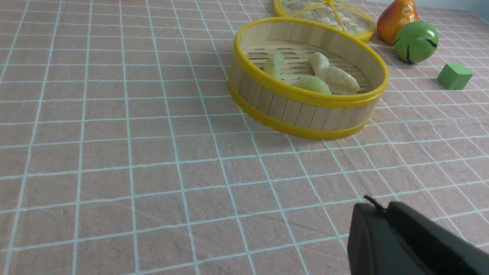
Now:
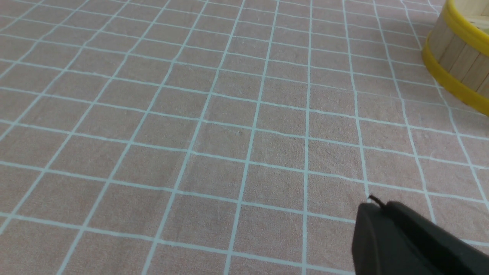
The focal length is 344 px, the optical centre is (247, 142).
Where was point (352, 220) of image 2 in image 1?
[179, 265]
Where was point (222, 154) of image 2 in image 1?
[48, 241]
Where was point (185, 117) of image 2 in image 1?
[0, 211]
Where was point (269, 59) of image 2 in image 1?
[86, 119]
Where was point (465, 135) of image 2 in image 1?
[264, 154]
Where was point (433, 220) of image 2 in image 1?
[243, 240]
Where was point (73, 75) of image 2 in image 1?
out of view
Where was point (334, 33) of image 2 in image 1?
[149, 77]
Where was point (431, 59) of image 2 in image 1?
[233, 90]
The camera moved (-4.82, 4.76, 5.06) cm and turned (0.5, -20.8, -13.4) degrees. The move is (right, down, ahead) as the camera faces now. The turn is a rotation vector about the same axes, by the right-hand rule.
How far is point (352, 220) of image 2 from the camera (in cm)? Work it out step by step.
Same point in image 1: (179, 265)
Lens distortion: small
Corrected for the turn = (179, 265) rotated by (-0.5, 20.8, 13.4) degrees = (277, 262)
Parallax in x = 277 − 352 = -75 px
Pixels from centre = 277 − 247 = 30 px
Depth = (focal length × move right − pixels from centre × move ahead) ÷ parallax = (344 × (-4.82) − 30 × 5.06) ÷ (-75) = (-1658.08 − 151.8) ÷ (-75) = -1809.88 ÷ (-75) = 24.1 cm
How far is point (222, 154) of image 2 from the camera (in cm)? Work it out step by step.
Same point in image 1: (48, 241)
Lens distortion: small
Corrected for the turn = (48, 241) rotated by (-0.5, 20.8, 13.4) degrees = (175, 202)
Parallax in y = 202 − 154 = 48 px
Pixels from centre = 202 − 142 = 60 px
Depth = (focal length × move down − pixels from centre × move ahead) ÷ parallax = (344 × 4.76 − 60 × 5.06) ÷ 48 = (1637.44 − 303.6) ÷ 48 = 1333.84 ÷ 48 = 27.8 cm
